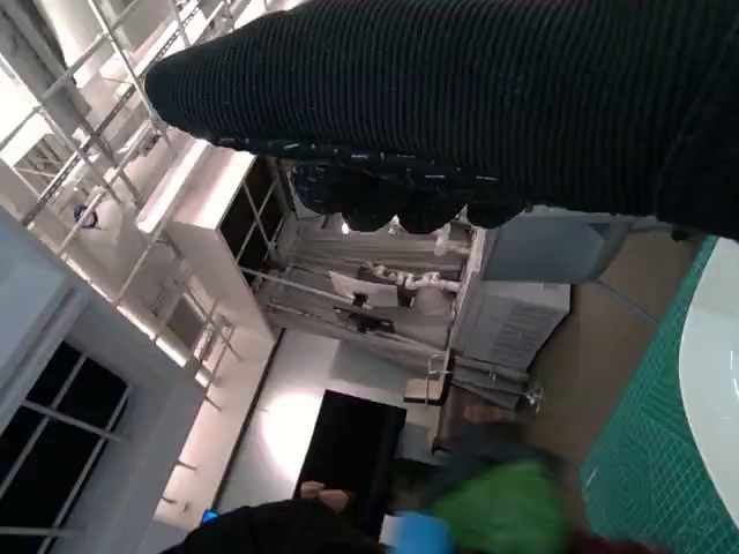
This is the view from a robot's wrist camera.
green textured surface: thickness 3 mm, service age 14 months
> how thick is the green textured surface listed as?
It's listed as 3 mm thick.
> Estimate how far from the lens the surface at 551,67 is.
I'd estimate 64 millimetres.
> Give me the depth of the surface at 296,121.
82 millimetres, roughly.
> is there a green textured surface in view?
Yes, on the right side.
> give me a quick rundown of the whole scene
It's an indoor room seen at a steep tilt, with white walls, dark gridded windows and metal grid work overhead. A black ribbed object fills the top, and a green textured surface with a white curved item sits on the right. There's a blurry green and blue patch near the bottom and cluttered shelving in the background.
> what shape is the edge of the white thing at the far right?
Its visible edge is a smooth curve.
